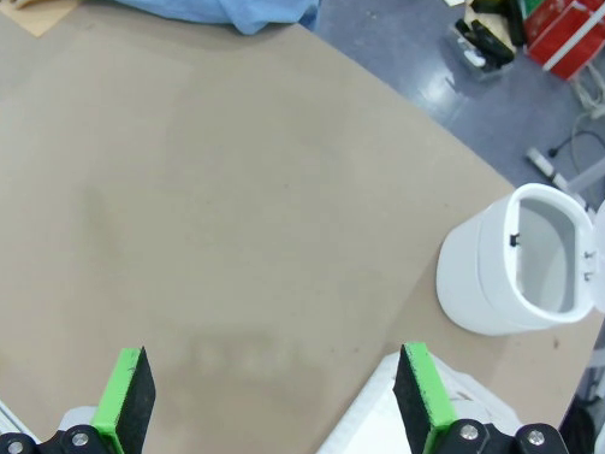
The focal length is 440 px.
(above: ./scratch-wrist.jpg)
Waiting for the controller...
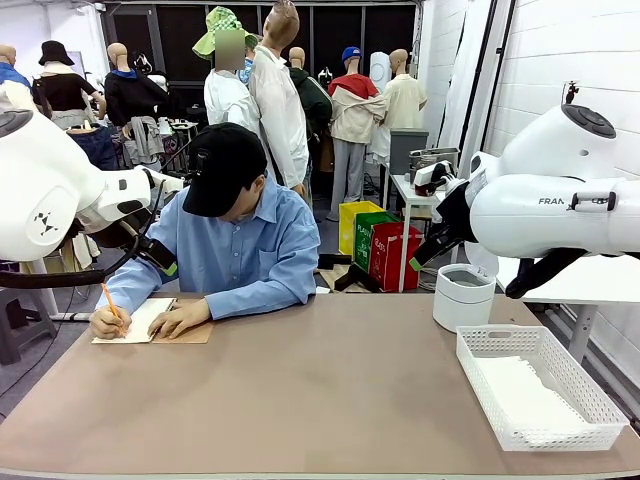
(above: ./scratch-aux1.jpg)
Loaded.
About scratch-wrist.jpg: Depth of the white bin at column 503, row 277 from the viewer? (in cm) 36.0cm
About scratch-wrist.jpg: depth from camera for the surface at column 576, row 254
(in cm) 40.2cm
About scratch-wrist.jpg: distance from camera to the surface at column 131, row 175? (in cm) 46.2cm
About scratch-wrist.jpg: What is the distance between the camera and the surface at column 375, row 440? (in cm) 42.2cm
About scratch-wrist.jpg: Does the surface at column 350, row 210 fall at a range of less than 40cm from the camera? no
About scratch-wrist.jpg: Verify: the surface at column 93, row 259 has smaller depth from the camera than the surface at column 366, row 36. yes
